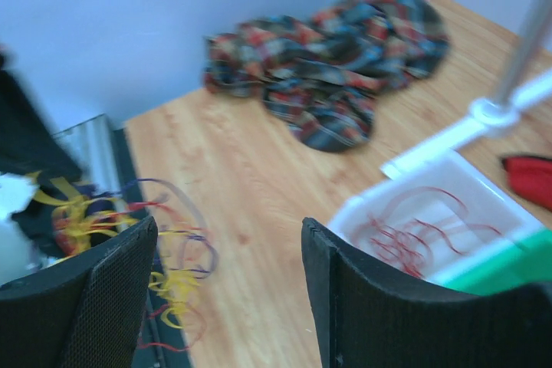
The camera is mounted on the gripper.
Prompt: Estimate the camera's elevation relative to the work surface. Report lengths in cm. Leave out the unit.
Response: 41.6

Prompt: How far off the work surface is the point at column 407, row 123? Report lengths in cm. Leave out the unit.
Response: 0.0

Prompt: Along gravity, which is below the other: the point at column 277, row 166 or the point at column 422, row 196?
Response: point at column 277, row 166

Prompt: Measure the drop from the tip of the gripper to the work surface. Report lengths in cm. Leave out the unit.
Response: 28.6

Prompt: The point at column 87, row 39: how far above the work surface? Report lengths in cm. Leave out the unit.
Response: 14.9

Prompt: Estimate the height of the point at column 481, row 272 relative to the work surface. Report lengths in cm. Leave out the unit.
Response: 7.9

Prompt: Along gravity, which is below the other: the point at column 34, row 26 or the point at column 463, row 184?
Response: point at column 463, row 184

